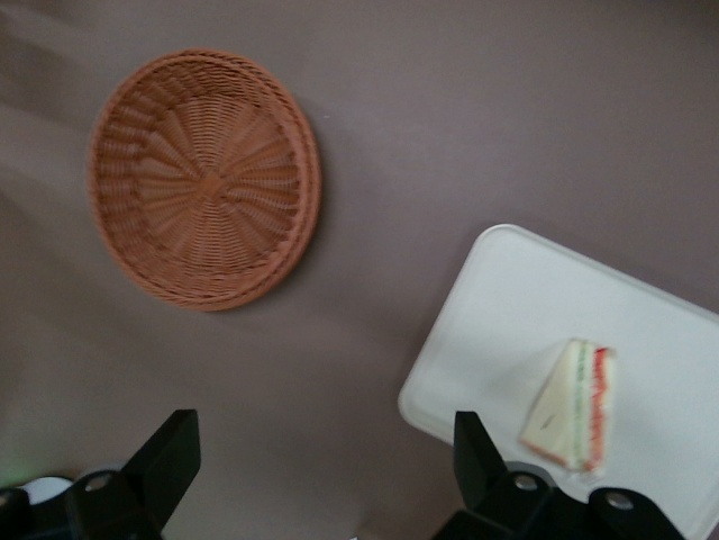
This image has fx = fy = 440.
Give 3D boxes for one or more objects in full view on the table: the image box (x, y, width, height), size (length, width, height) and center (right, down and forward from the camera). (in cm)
1. brown wicker basket: [89, 50, 231, 260], [28.2, 28.1, 6.3], [-18.1, -10.2, 52.2] cm

